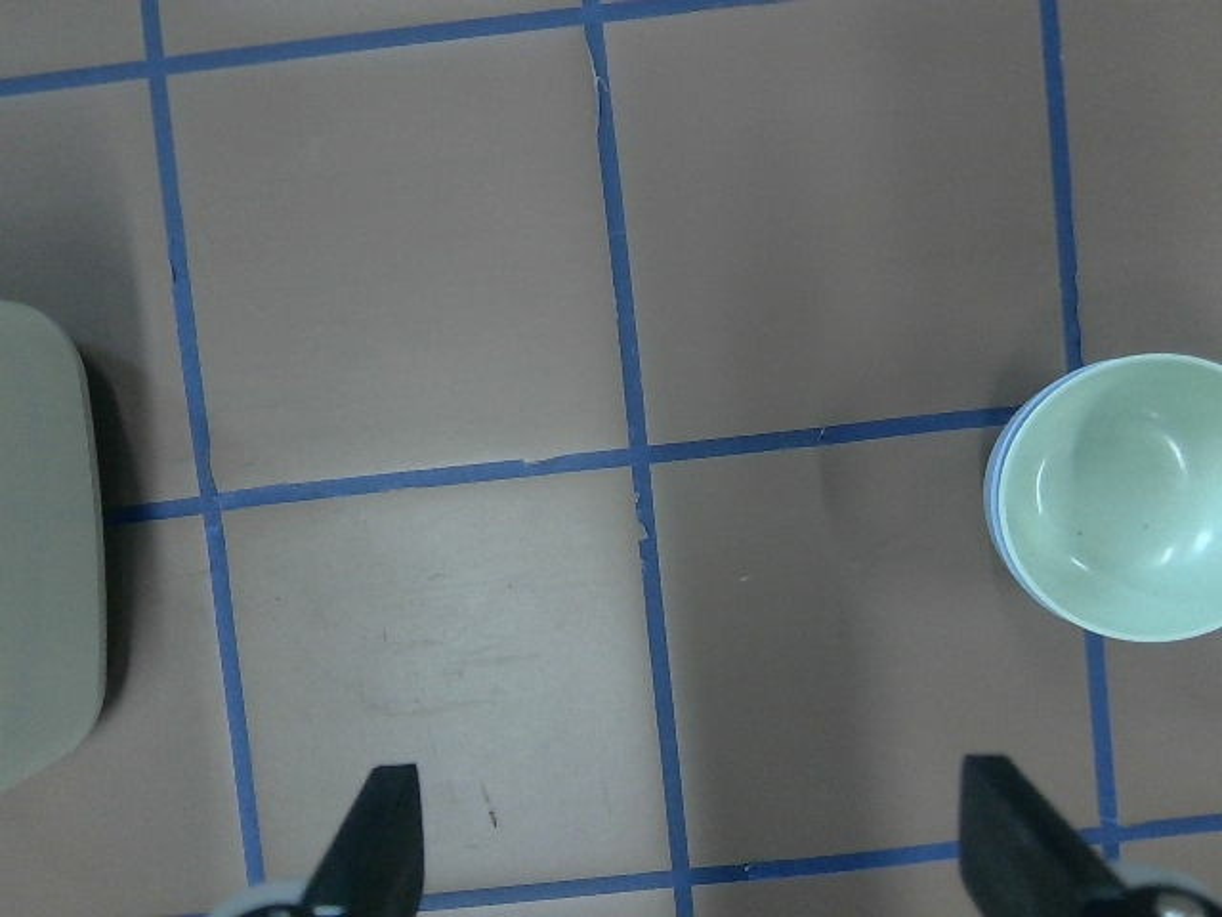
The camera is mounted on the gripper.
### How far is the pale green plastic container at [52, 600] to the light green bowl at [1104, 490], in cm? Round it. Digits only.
56

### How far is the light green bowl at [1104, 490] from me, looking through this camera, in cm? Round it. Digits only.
48

